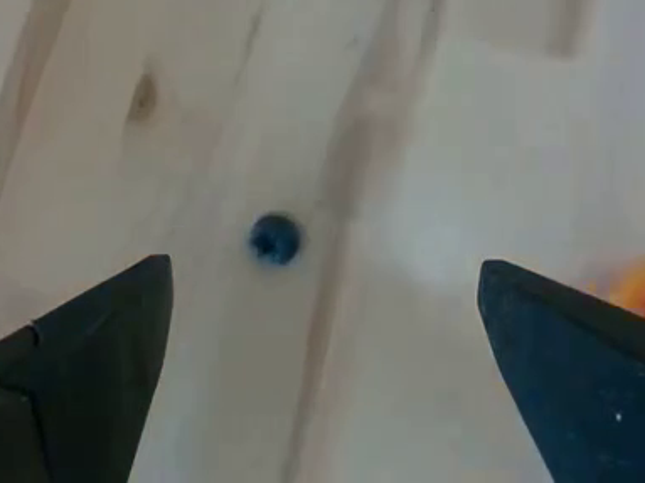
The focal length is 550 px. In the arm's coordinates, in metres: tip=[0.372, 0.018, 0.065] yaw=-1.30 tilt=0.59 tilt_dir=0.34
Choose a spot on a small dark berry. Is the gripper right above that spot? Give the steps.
Small dark berry: at (273, 239)
Where the gripper would land: (320, 292)
Gap right in the image ≈ -0.013 m
Gap up in the image ≈ 0.015 m
Image right, in the arm's axes = (cos(yaw), sin(yaw)) = (cos(-1.30), sin(-1.30)) = (0.267, -0.964)
Image up, in the arm's axes = (-sin(yaw), cos(yaw)) = (0.964, 0.267)
Move = gap right × image right + gap up × image up = -0.013 × (0.267, -0.964) + 0.015 × (0.964, 0.267) = (0.011, 0.017) m
New position = tip + move = (0.372, 0.018) + (0.011, 0.017) = (0.383, 0.035) m
Length of the move = √(0.011² + 0.017²) = 0.02025 m
Lined up (within 0.02 m)? 0.02025 ≥ 0.02, so no
